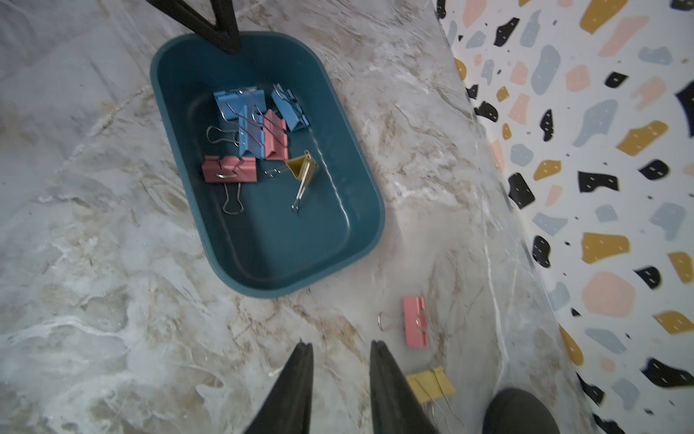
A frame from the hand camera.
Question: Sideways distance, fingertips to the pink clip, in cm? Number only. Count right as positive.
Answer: +8.1

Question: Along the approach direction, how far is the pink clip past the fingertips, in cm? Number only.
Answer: 13.4

